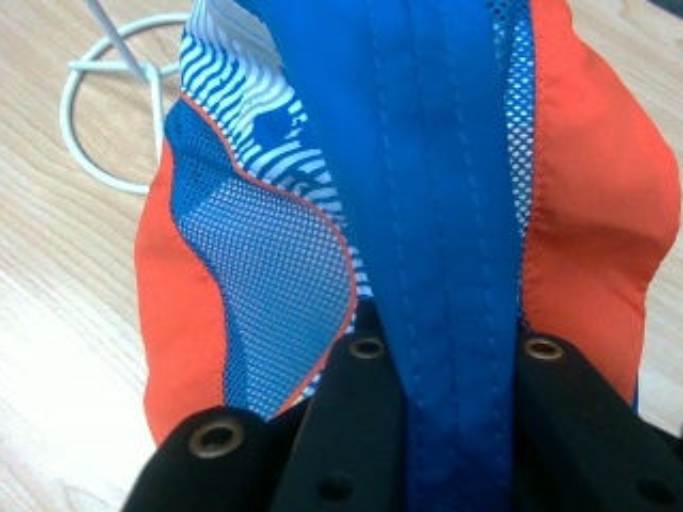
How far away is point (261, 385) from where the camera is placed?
118 mm

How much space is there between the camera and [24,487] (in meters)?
0.239

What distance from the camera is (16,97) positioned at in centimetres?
31.6

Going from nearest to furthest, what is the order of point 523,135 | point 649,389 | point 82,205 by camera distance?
1. point 523,135
2. point 649,389
3. point 82,205

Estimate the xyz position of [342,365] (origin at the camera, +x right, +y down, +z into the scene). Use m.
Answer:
(0.000, 0.018, 0.074)

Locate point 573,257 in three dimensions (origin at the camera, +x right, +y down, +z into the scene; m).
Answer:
(0.057, 0.000, 0.110)

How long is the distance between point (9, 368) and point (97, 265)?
0.067 meters

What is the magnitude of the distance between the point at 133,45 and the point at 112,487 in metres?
0.272

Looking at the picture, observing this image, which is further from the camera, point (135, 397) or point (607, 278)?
point (135, 397)

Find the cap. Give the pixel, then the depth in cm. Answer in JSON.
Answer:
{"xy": [442, 214], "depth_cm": 7.3}

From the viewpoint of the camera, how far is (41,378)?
0.256m

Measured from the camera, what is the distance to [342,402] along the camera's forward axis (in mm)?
65

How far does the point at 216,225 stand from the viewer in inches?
5.18

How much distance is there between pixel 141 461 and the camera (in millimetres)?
240

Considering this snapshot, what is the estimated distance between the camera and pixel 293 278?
4.62 inches

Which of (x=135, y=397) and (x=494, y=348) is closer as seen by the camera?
(x=494, y=348)

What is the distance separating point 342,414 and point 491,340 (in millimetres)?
26

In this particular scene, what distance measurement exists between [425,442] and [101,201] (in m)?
0.275
